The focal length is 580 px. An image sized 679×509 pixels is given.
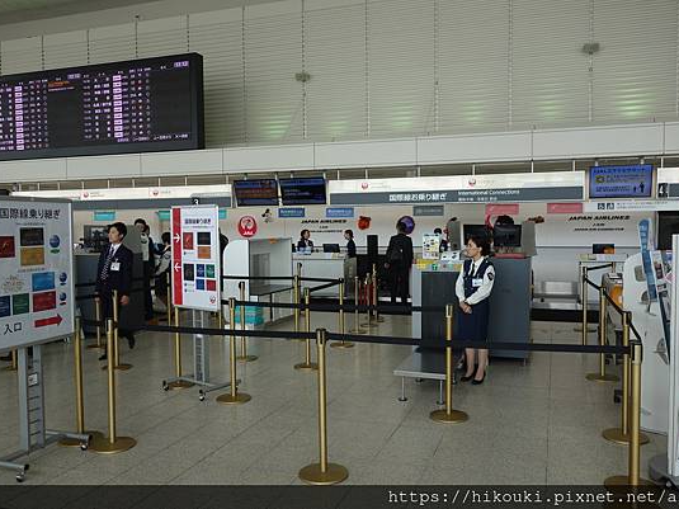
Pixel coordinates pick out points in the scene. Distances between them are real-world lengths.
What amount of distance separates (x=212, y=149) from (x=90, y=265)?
9.11ft

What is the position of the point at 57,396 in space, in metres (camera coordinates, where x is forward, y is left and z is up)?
(6.01, 2.90, -1.46)

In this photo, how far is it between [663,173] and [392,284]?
598 centimetres

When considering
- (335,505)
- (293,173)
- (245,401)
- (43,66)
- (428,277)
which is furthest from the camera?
(43,66)

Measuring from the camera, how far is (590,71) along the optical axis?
904 centimetres

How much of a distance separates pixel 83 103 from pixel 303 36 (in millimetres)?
3982

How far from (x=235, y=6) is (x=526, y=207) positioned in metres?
9.51

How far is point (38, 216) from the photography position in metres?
4.43

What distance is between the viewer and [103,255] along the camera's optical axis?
7938 mm

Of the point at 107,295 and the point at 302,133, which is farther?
the point at 302,133

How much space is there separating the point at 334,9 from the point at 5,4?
7009mm

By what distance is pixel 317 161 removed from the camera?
9364mm

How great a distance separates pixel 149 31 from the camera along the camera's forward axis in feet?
36.7

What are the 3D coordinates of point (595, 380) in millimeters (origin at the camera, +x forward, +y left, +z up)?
(6469, -2874, -1408)

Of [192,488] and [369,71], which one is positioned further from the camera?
[369,71]

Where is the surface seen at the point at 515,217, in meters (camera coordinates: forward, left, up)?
(16.22, -4.95, 1.03)

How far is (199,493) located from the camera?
3.73 meters

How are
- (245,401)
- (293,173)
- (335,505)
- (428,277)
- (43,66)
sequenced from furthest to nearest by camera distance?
(43,66) > (293,173) > (428,277) > (245,401) > (335,505)

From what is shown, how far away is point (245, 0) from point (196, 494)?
30.5 ft

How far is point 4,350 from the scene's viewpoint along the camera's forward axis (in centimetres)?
410

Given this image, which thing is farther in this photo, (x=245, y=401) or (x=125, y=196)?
(x=125, y=196)

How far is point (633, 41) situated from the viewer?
8852 millimetres

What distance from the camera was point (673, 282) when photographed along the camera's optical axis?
144 inches
